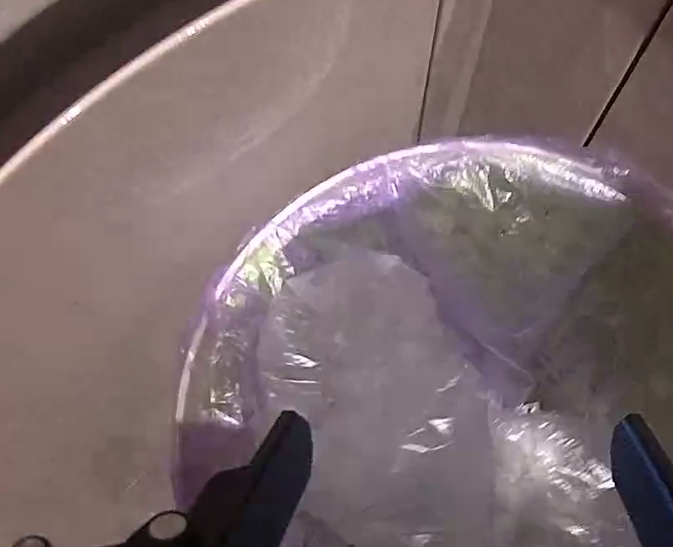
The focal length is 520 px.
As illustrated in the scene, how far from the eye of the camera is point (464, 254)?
232 mm

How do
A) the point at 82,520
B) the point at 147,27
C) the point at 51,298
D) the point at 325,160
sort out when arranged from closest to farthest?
the point at 147,27
the point at 51,298
the point at 325,160
the point at 82,520

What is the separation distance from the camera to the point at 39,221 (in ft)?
0.470

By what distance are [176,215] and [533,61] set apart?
0.607 ft

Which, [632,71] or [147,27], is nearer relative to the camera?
[147,27]

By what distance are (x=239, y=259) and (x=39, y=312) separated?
3.35 inches

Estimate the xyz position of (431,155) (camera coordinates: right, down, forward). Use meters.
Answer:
(0.041, -0.053, 0.223)

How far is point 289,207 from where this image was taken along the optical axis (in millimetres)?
219

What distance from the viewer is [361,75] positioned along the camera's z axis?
0.697 ft

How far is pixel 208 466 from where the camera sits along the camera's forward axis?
184 mm

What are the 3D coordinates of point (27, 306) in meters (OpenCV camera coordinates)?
(-0.111, 0.010, 0.159)

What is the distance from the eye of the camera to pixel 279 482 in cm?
10.1

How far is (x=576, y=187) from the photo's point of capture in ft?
0.692

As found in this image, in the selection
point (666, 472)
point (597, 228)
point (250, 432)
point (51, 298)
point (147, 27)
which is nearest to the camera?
point (666, 472)

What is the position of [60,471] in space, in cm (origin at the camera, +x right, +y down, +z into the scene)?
(-15.7, 10.1, 24.0)

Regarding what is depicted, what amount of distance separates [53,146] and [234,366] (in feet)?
0.352

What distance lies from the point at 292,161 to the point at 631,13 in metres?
0.158

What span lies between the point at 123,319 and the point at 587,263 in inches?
8.29

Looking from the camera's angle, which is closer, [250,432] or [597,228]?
[250,432]

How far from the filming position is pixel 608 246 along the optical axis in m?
0.220

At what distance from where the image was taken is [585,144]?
9.62 inches

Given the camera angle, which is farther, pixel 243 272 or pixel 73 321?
pixel 243 272

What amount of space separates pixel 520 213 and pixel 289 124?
0.109 m
